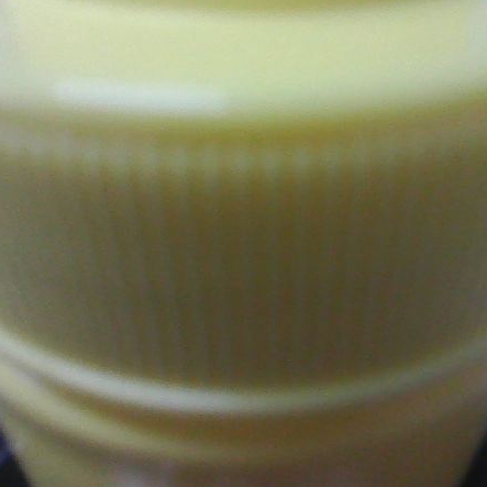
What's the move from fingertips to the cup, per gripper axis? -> 0.1 in to the left; 0.7 in up; 0.9 in forward
